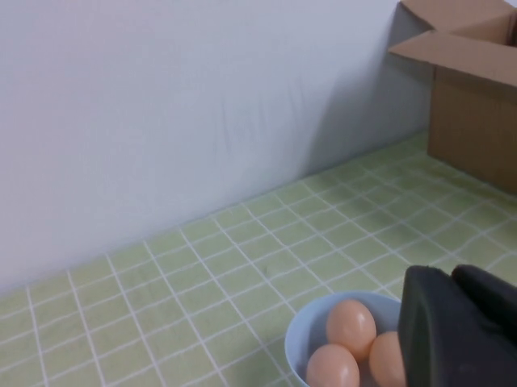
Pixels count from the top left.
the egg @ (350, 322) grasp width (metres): 0.042
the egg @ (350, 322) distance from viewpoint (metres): 0.427
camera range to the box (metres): 0.635
